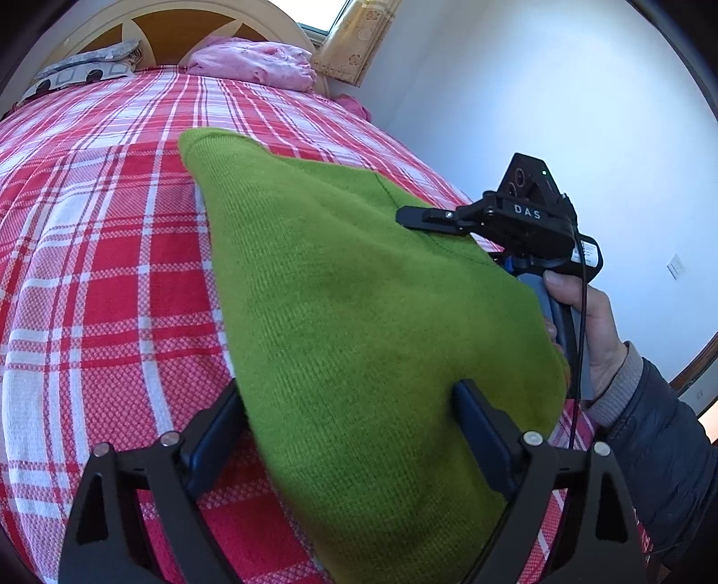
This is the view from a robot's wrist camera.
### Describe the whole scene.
A green knitted item is held up over a bed with a red and white plaid cover. On the right, a person's hand holds a black gripper device marked DAS, and dark gripper fingers reach in from the bottom edge. Pillows and a curved headboard are at the far end of the bed, beside a pale wall and a patterned curtain.

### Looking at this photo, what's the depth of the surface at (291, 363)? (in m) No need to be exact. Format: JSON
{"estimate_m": 0.09}

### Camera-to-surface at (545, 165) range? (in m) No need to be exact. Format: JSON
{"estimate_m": 0.18}

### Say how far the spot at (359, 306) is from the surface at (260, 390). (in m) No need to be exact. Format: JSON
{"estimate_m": 0.05}

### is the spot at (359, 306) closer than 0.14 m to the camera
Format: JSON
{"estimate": true}

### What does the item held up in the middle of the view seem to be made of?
It seems to be made of a soft knitted fabric.

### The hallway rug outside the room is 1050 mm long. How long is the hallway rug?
The hallway rug is 1050 mm long.

